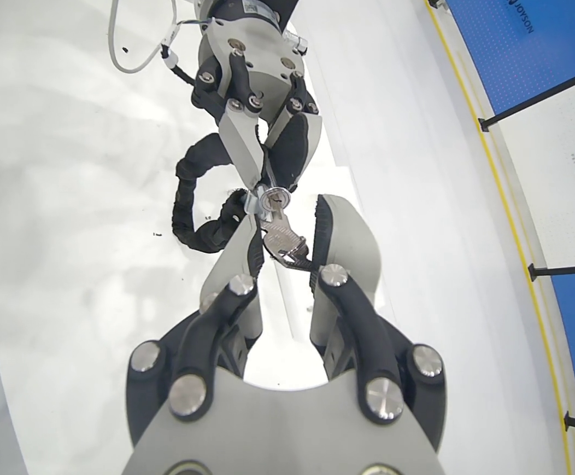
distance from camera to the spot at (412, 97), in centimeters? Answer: 181.5 cm.
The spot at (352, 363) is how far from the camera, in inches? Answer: 2.7 in.
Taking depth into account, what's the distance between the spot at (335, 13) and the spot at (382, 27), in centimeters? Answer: 49.0 cm.
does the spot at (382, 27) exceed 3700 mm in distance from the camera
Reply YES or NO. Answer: NO.
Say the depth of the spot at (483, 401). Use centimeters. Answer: 164.9 cm.
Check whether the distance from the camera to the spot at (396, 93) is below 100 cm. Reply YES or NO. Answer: NO.
